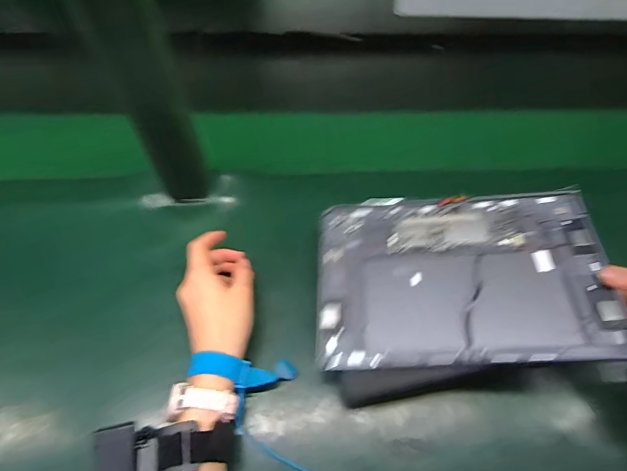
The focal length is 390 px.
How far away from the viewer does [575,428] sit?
1.153 feet

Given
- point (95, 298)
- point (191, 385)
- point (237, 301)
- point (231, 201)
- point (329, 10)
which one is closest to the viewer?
point (191, 385)

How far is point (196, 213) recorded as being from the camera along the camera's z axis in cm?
46.2

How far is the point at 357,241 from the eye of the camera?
1.284ft

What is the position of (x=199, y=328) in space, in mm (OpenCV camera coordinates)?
(-101, 83, 350)

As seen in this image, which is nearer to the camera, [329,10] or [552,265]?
[552,265]

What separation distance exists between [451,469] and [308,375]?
145 mm

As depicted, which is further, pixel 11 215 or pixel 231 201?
pixel 11 215

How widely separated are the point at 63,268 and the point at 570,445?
710 mm

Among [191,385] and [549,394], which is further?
[549,394]

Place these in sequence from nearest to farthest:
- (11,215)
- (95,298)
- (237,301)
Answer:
(237,301)
(11,215)
(95,298)

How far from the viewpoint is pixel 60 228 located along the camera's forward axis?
2.088ft

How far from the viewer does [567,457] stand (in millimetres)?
342

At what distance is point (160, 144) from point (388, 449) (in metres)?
0.362

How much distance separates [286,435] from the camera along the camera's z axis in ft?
1.129

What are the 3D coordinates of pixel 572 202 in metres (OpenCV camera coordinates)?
(0.254, -0.032, 0.368)

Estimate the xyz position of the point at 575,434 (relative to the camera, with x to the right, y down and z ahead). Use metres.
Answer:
(0.245, 0.186, 0.350)

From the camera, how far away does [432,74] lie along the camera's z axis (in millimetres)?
700

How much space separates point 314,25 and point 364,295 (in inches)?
37.54

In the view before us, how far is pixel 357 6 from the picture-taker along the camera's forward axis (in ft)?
3.259

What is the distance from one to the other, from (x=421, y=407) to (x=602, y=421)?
17.5 centimetres

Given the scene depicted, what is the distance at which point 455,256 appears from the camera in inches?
14.35

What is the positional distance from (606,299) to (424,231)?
0.163 metres
